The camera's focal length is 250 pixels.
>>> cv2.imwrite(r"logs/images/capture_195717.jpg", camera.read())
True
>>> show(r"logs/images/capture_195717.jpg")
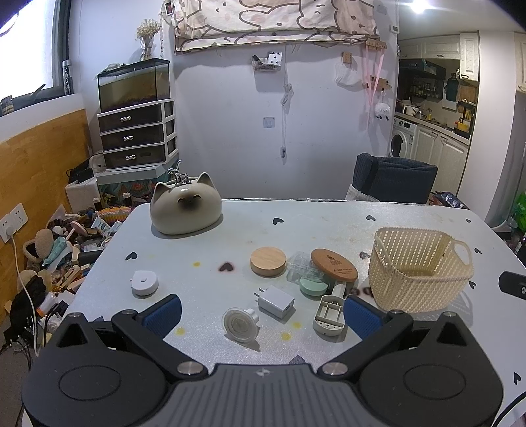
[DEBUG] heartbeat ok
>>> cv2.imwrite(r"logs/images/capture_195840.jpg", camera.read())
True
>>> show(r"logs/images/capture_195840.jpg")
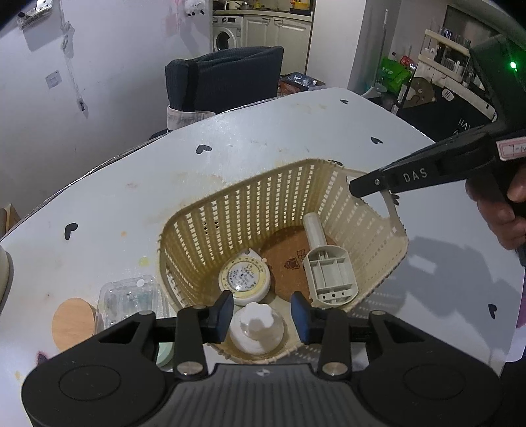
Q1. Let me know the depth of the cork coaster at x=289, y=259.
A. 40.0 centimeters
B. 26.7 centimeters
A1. B

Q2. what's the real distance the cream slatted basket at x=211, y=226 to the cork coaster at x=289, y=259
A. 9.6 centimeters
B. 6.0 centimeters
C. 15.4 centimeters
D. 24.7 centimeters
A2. A

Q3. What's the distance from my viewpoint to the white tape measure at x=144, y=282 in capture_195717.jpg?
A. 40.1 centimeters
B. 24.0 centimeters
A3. A

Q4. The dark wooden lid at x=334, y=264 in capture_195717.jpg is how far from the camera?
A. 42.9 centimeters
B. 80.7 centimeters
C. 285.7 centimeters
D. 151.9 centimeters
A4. A

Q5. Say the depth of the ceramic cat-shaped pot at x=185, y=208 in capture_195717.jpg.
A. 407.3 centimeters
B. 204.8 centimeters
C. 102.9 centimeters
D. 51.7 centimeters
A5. D

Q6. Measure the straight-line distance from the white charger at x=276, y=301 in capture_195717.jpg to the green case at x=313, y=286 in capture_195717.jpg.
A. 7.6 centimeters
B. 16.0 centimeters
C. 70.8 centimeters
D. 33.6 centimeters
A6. A

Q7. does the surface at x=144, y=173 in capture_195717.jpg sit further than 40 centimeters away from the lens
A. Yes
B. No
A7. A

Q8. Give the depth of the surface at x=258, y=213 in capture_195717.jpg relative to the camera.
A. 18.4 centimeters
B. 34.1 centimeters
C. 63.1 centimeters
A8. C

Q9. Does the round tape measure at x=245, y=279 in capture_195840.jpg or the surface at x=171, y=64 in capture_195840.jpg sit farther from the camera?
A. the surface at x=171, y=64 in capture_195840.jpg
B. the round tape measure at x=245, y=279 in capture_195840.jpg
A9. A

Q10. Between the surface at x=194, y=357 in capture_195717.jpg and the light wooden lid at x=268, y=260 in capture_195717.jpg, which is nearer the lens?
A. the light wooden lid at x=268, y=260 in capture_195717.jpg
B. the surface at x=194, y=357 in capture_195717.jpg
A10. B

